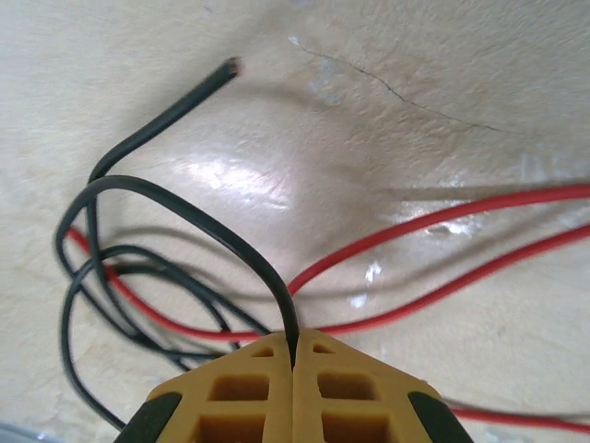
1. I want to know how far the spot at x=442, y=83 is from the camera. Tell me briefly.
Approximately 0.079m.
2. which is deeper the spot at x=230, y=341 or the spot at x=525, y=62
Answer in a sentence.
My answer is the spot at x=230, y=341.
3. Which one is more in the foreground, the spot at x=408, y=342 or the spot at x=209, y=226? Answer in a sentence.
The closer one is the spot at x=209, y=226.
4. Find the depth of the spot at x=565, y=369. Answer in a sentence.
I'd estimate 0.111m.
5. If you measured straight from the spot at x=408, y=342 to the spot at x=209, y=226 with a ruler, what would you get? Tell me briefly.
approx 0.080m
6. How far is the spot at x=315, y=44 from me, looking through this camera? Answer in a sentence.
It's 0.080m away.
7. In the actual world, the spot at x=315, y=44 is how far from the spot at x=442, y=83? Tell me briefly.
Looks like 0.029m.
